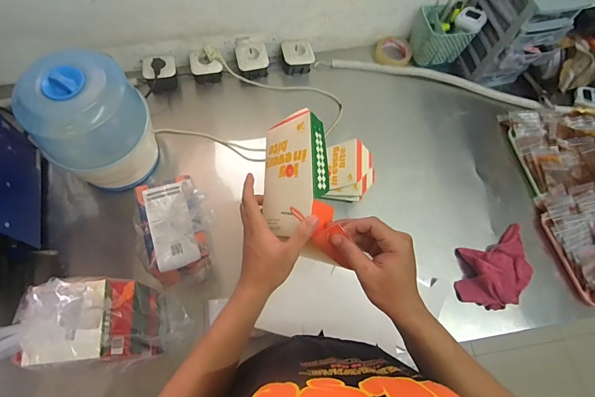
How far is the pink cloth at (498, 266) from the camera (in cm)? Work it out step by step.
Opposite edges: (511, 223), (511, 304)
Real size: about 17.7 cm
Size in pixels = 304 - 223 = 81 px
Focal length: about 340 px
Depth = focal length * real size / size in pixels = 340 * 17.7 / 81 = 74.3 cm
